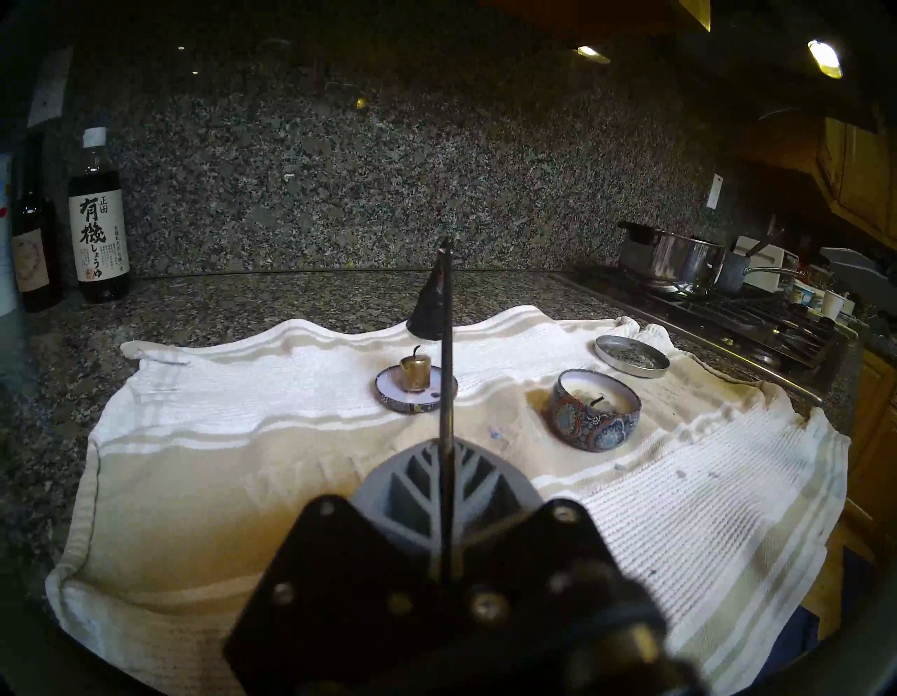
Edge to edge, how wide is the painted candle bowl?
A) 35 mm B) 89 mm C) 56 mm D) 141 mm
C) 56 mm

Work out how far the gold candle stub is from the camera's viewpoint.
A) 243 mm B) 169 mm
A) 243 mm

